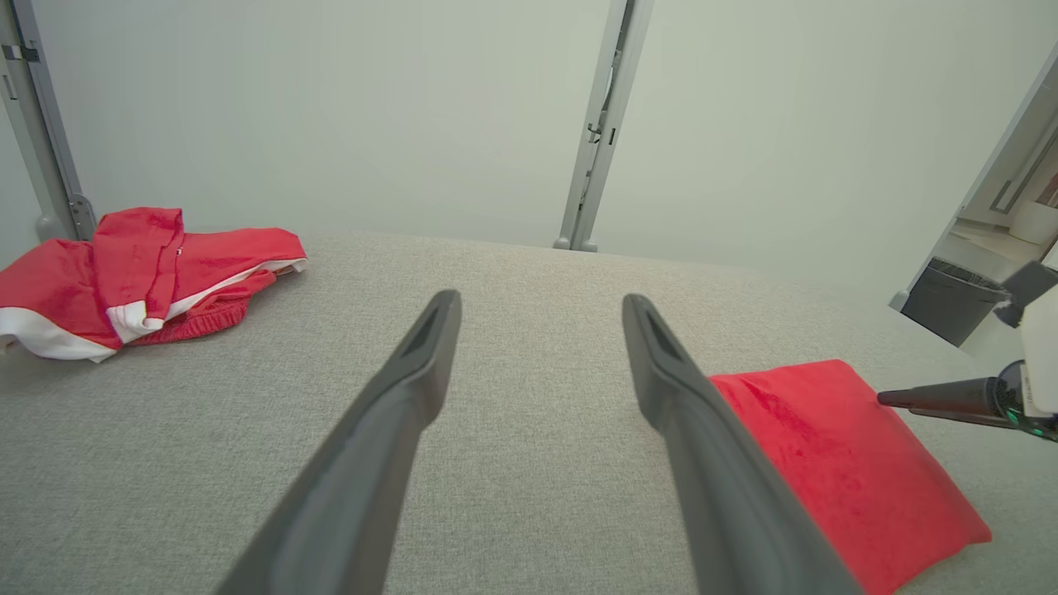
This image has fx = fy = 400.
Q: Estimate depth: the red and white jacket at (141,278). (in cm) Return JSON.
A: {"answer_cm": 29.0}
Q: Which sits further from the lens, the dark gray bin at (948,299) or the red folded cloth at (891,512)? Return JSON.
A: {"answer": "dark gray bin"}
